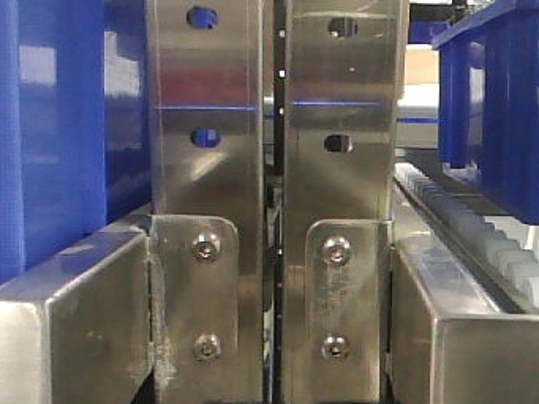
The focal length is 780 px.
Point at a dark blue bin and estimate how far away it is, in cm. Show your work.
Pixel: (493, 139)
Edge pixels: (484, 191), (493, 3)
Size in the image = √((493 − 484)² + (191 − 3)²) = 188 px
Physical size ≈ 15.6 cm
Depth = focal length × physical size / size in the image = 780 × 15.6 / 188 = 64.7 cm
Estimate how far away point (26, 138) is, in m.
0.280
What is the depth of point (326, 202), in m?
0.341
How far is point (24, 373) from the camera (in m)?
0.221
